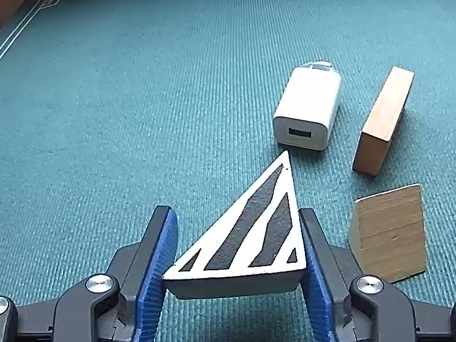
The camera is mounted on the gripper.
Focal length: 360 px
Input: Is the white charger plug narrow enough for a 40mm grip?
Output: yes
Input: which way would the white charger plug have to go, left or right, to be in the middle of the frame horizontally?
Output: left
